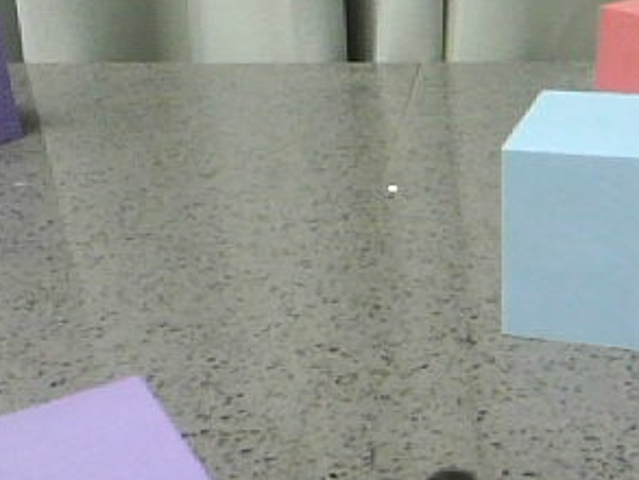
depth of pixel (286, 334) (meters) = 0.33
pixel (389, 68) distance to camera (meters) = 0.61
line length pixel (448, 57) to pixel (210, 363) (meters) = 0.36
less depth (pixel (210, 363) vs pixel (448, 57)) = pixel (210, 363)
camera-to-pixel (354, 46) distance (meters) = 0.65
